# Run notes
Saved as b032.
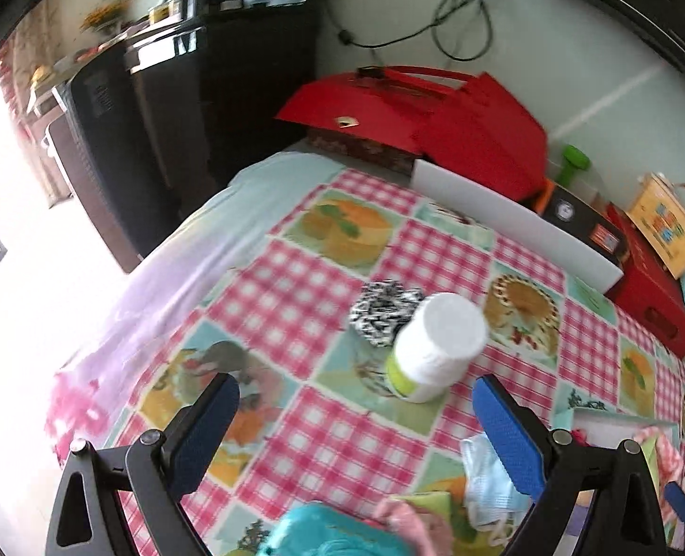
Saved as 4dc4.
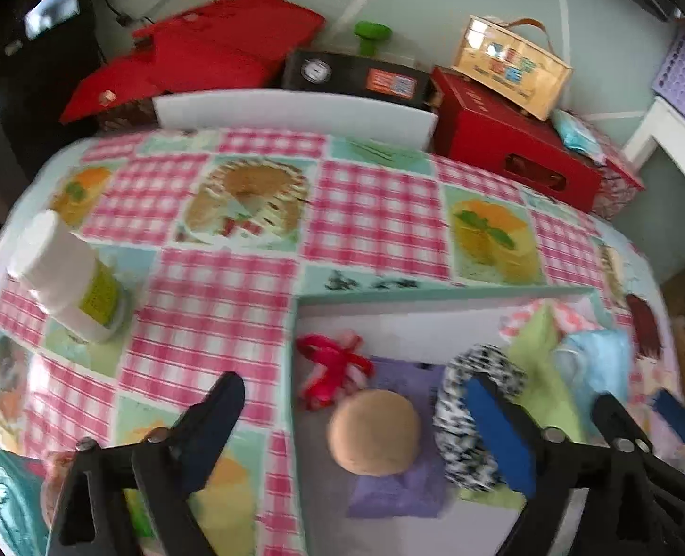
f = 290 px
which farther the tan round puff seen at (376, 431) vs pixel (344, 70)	Pixel (344, 70).
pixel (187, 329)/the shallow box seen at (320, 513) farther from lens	Pixel (187, 329).
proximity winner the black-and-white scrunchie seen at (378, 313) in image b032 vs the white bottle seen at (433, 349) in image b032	The white bottle.
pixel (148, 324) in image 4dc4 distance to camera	7.2 inches.
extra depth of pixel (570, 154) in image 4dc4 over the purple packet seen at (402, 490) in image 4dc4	8.9 inches.
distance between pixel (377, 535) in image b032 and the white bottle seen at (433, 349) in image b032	4.6 inches.
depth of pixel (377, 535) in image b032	4.4 inches.
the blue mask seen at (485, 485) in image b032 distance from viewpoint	6.9 inches.
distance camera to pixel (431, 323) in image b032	6.8 inches.
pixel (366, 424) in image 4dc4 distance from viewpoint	5.3 inches.
